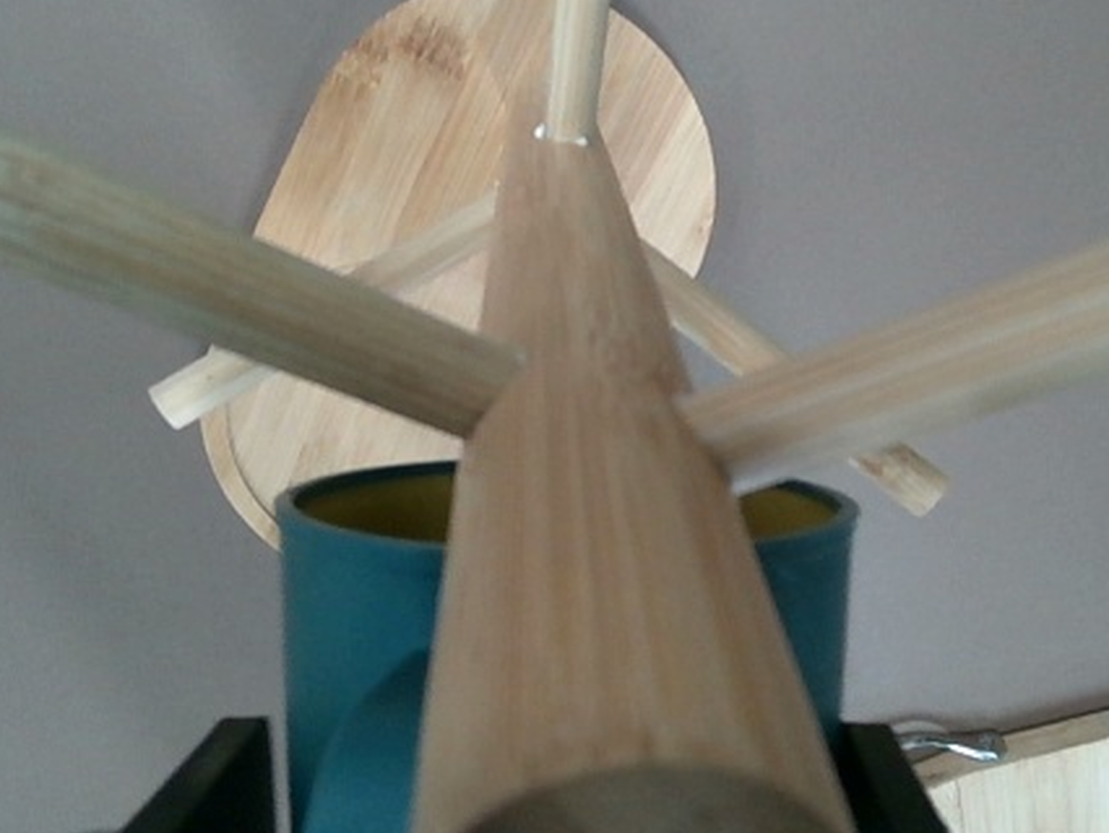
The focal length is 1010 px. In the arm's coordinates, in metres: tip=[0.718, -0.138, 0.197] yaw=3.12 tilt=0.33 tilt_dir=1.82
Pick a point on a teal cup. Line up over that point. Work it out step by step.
Teal cup: pixel (363, 534)
Going straight down, the gripper lands at: (532, 358)
Offset right in the picture ≈ -0.018 m
Offset up in the picture ≈ 0.067 m (measured in the arm's xy plane; from this camera angle, the point appears below the landing spot)
Picture right, in the arm's axes = (cos(yaw), sin(yaw)) = (cos(3.12), sin(3.12)) = (-1.000, 0.022)
Picture up, in the arm's axes = (-sin(yaw), cos(yaw)) = (-0.022, -1.000)
Move = offset right * picture right + offset up * picture up = -0.018 * (-1.000, 0.022) + 0.067 * (-0.022, -1.000) = (0.017, -0.067) m
Target = tip + move = (0.718, -0.138) + (0.017, -0.067) = (0.735, -0.205) m
Distance to move = sqrt(0.017^2 + (-0.067)^2) = 0.069 m
Lined up already (within 0.02 m)? 0.069 >= 0.02, so no
